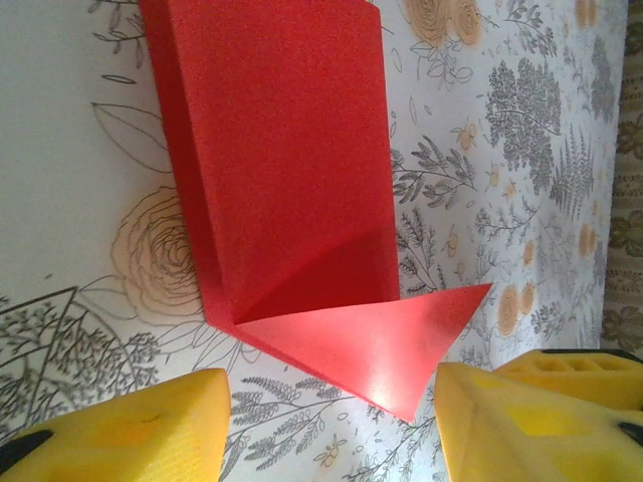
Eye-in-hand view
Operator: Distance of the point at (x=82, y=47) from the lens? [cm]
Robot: 9.4 centimeters
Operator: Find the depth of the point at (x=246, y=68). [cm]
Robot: 11.4 centimeters
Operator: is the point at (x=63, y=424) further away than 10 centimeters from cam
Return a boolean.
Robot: false
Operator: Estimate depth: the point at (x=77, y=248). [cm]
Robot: 9.6 centimeters
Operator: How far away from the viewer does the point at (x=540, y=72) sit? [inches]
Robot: 12.2 inches
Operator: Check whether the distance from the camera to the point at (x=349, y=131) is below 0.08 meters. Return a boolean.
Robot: false
